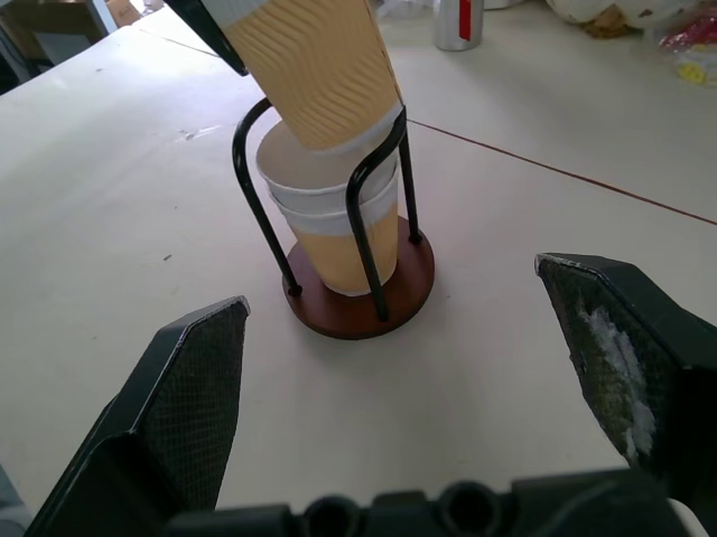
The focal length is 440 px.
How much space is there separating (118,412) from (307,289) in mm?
207

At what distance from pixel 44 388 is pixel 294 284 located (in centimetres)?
17.2

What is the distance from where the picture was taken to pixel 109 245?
0.353 metres

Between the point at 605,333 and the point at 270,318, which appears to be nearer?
the point at 605,333

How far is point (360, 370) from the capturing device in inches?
9.27

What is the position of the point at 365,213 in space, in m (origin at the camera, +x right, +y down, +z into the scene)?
(0.006, -0.026, 0.207)

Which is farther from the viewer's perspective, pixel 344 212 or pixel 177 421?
pixel 344 212

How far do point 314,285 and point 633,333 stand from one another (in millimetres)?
214

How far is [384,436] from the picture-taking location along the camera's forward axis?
0.691 ft

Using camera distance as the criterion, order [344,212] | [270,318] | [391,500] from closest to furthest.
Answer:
[391,500]
[344,212]
[270,318]

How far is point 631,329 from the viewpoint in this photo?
6.7 cm

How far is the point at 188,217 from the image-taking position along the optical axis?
36.1 cm

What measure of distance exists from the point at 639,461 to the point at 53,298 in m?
0.368

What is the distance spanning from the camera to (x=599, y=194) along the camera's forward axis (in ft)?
0.959

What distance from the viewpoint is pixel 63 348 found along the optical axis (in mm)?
291

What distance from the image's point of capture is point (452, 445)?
0.666 ft

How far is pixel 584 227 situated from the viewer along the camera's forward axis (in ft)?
0.900

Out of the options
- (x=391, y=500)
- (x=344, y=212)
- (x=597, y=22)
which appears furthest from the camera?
(x=597, y=22)

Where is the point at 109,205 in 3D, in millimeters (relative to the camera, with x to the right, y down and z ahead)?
(-216, -56, 390)

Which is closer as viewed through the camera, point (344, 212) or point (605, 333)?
point (605, 333)

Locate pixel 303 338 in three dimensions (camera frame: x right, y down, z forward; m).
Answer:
(-0.029, 0.041, 0.255)

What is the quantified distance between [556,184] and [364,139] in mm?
182

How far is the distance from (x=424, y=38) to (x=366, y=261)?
1.179 ft
